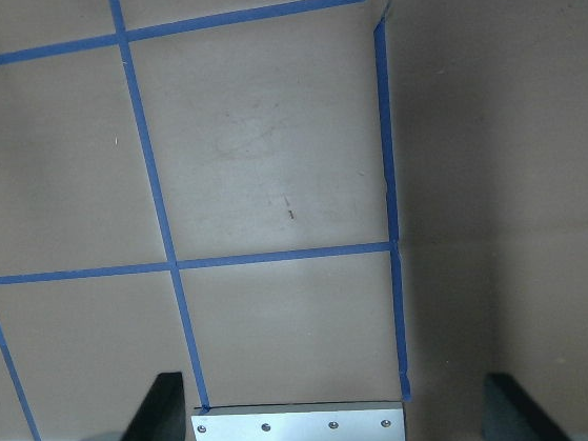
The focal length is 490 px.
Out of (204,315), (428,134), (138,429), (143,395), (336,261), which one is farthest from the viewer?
(143,395)

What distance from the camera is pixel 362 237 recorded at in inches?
19.91

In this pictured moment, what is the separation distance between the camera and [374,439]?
22.24 inches

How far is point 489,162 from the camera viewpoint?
468 mm

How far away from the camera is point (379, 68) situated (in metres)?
0.45

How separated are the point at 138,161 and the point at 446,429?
45.8cm

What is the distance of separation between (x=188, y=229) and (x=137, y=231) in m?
0.06

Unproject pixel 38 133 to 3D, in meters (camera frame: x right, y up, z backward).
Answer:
(-0.265, 0.090, -0.506)

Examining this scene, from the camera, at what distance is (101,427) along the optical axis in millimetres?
624

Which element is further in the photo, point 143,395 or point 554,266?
point 143,395

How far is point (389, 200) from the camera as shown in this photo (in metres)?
0.49

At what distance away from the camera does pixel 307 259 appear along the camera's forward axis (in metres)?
0.52

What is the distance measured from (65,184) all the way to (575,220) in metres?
0.52

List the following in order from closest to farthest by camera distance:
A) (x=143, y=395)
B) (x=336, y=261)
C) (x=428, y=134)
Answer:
1. (x=428, y=134)
2. (x=336, y=261)
3. (x=143, y=395)

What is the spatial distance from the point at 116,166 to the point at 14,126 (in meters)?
0.11

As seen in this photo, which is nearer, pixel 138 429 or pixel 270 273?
pixel 138 429

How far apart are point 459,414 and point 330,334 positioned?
176mm

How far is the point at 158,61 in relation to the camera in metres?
0.47

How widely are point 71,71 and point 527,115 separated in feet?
1.43

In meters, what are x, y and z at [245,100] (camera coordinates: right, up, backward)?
(-0.047, 0.115, -0.474)

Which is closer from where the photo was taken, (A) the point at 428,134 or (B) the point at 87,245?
(A) the point at 428,134

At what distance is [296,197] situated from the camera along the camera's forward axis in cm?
50.0

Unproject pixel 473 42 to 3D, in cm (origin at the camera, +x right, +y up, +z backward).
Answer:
(15.9, 15.7, -43.7)
